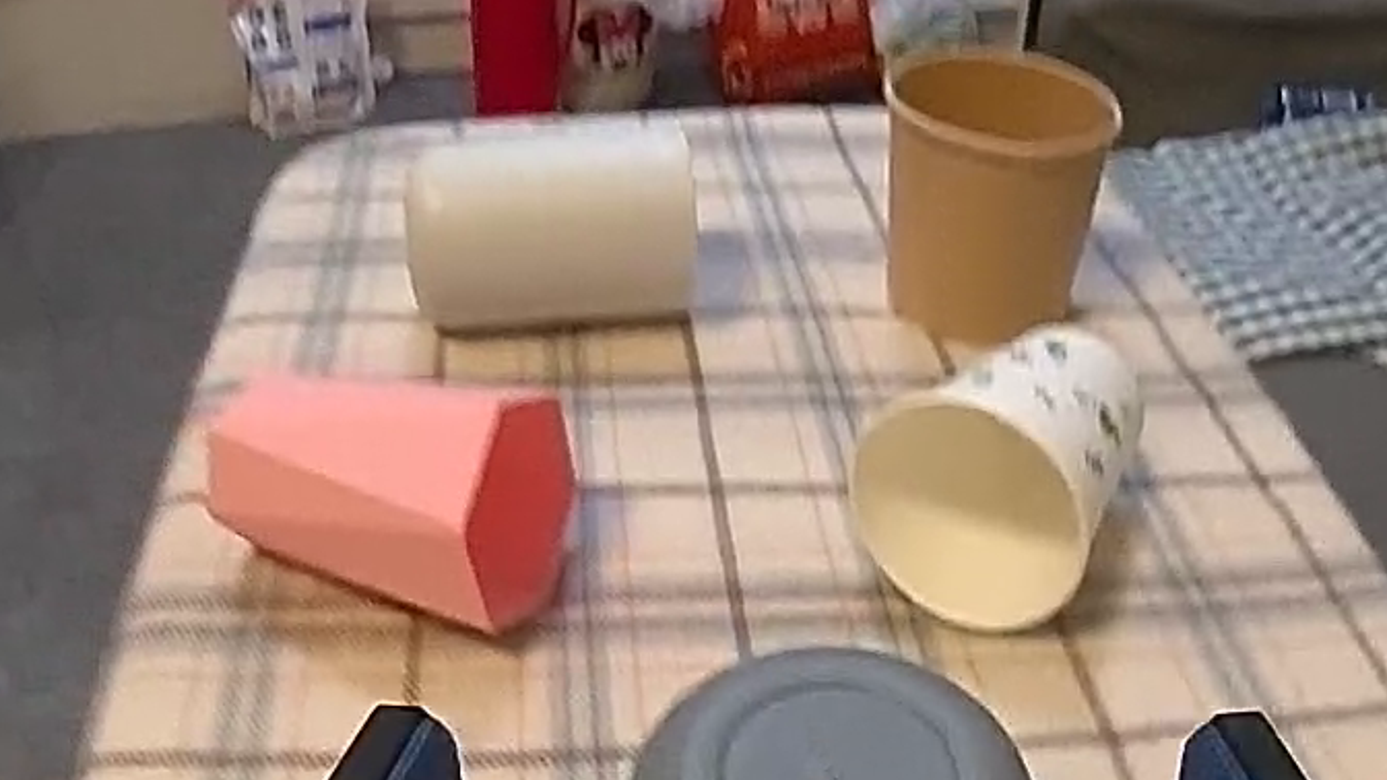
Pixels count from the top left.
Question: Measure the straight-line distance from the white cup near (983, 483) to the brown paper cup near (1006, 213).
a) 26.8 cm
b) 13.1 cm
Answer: b

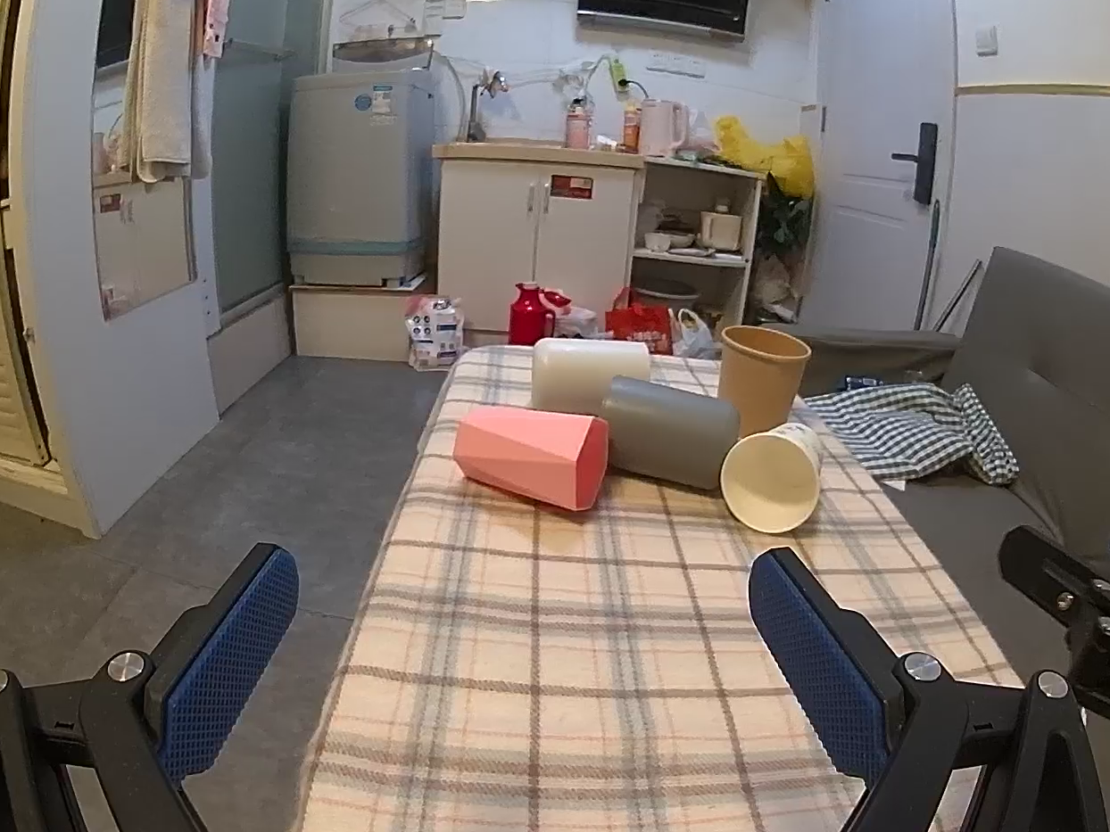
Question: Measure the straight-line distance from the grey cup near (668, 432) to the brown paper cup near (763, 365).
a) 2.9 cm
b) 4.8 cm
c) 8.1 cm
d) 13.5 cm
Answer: d

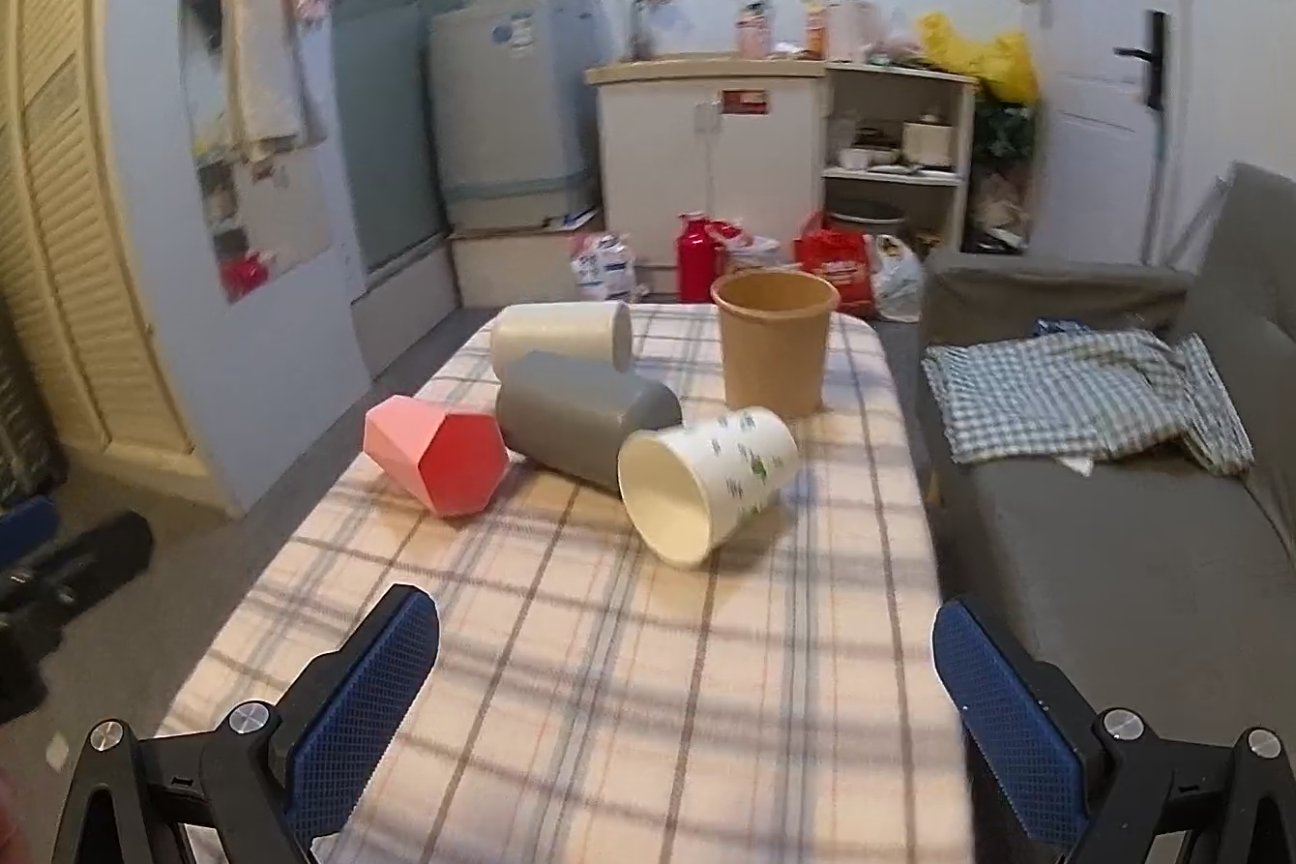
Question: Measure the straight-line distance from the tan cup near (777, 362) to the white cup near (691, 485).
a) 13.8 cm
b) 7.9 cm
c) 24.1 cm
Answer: a

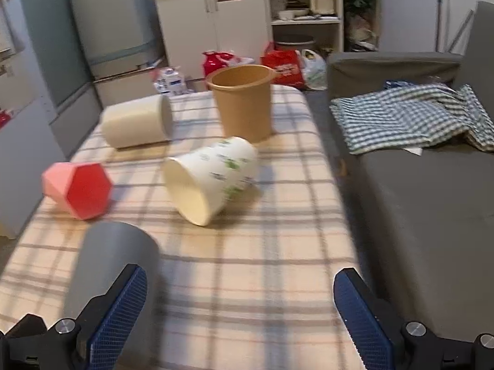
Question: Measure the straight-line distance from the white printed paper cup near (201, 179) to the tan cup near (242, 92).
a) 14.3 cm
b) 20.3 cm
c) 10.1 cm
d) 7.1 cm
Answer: a

